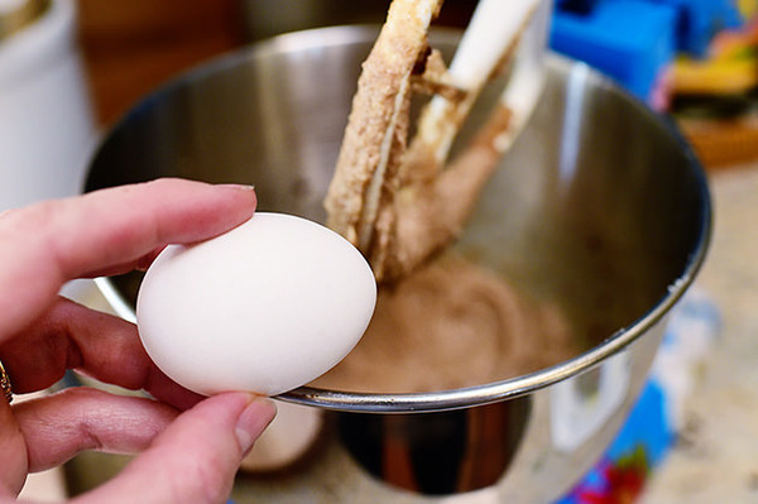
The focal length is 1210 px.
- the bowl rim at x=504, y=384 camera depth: 0.402 metres
